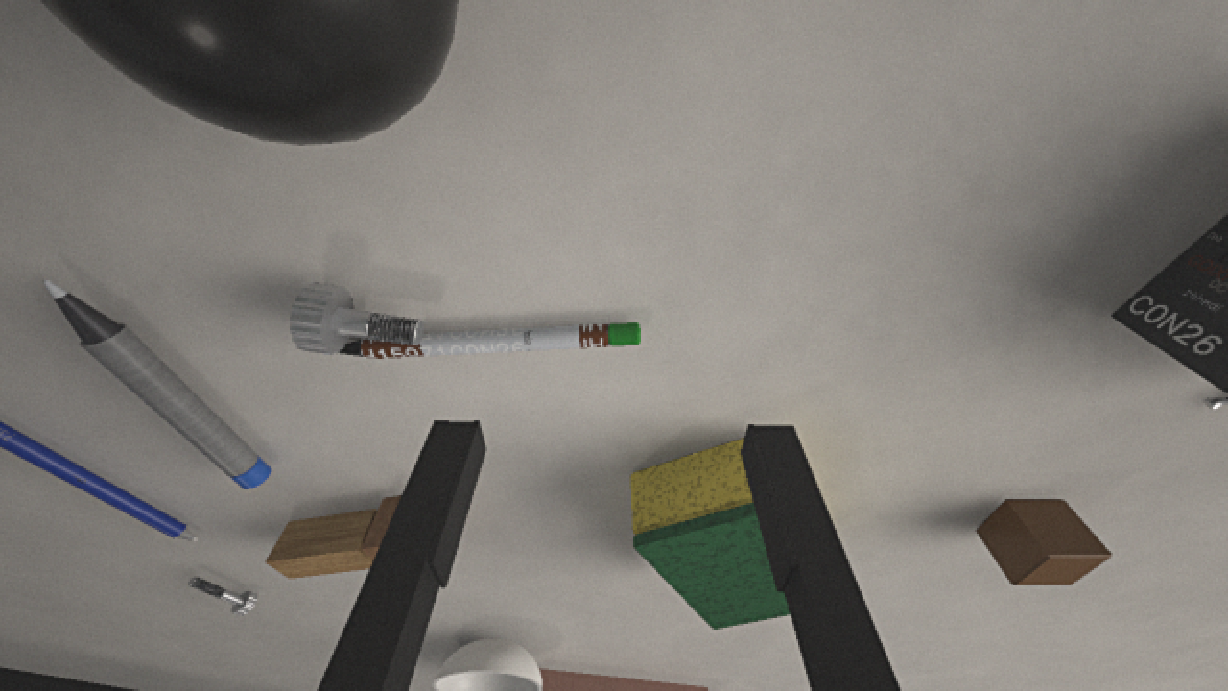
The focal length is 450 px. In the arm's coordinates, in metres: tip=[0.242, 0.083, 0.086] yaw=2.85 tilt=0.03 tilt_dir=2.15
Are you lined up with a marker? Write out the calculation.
Marker: pixel (162, 388)
Spot straight below the gripper: (610, 255)
Error right in the image ≈ -0.177 m
Error up in the image ≈ -0.052 m
Image right, in the arm's axes = (cos(yaw), sin(yaw)) = (cos(2.85), sin(2.85)) = (-0.958, 0.287)
Image up, in the arm's axes = (-sin(yaw), cos(yaw)) = (-0.287, -0.958)
Move = error right × image right + error up × image up = -0.177 × (-0.958, 0.287) + (-0.052) × (-0.287, -0.958) = (0.184, -0.001) m
Target = tip + move = (0.242, 0.083) + (0.184, -0.001) = (0.426, 0.082) m
Distance to move = √(0.184² + (-0.001)²) = 0.184 m
Lined up (within 0.02 m)? 0.184 ≥ 0.02, so no
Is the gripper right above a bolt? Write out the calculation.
Bolt: pixel (332, 321)
Spot straight below the gripper: (610, 255)
Error right in the image ≈ -0.094 m
Error up in the image ≈ -0.016 m
Image right, in the arm's axes = (cos(yaw), sin(yaw)) = (cos(2.85), sin(2.85)) = (-0.958, 0.287)
Image up, in the arm's axes = (-sin(yaw), cos(yaw)) = (-0.287, -0.958)
Move = error right × image right + error up × image up = -0.094 × (-0.958, 0.287) + (-0.016) × (-0.287, -0.958) = (0.095, -0.012) m
Target = tip + move = (0.242, 0.083) + (0.095, -0.012) = (0.337, 0.071) m
Distance to move = √(0.095² + (-0.012)²) = 0.096 m
Lined up (within 0.02 m)? 0.096 ≥ 0.02, so no
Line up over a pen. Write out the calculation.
Pen: pixel (501, 340)
Spot straight below the gripper: (610, 255)
Error right in the image ≈ -0.041 m
Error up in the image ≈ -0.031 m
Image right, in the arm's axes = (cos(yaw), sin(yaw)) = (cos(2.85), sin(2.85)) = (-0.958, 0.287)
Image up, in the arm's axes = (-sin(yaw), cos(yaw)) = (-0.287, -0.958)
Move = error right × image right + error up × image up = -0.041 × (-0.958, 0.287) + (-0.031) × (-0.287, -0.958) = (0.048, 0.018) m
Target = tip + move = (0.242, 0.083) + (0.048, 0.018) = (0.290, 0.101) m
Distance to move = √(0.048² + 0.018²) = 0.051 m
Lined up before the move (within 0.02 m)? 0.051 ≥ 0.02, so no
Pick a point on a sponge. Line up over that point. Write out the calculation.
Sponge: pixel (707, 536)
Spot straight below the gripper: (610, 255)
Error right in the image ≈ 0.042 m
Error up in the image ≈ -0.115 m
Image right, in the arm's axes = (cos(yaw), sin(yaw)) = (cos(2.85), sin(2.85)) = (-0.958, 0.287)
Image up, in the arm's axes = (-sin(yaw), cos(yaw)) = (-0.287, -0.958)
Move = error right × image right + error up × image up = 0.042 × (-0.958, 0.287) + (-0.115) × (-0.287, -0.958) = (-0.007, 0.122) m
Target = tip + move = (0.242, 0.083) + (-0.007, 0.122) = (0.235, 0.205) m
Distance to move = √((-0.007)² + 0.122²) = 0.122 m
Lined up before the move (within 0.02 m)? 0.122 ≥ 0.02, so no
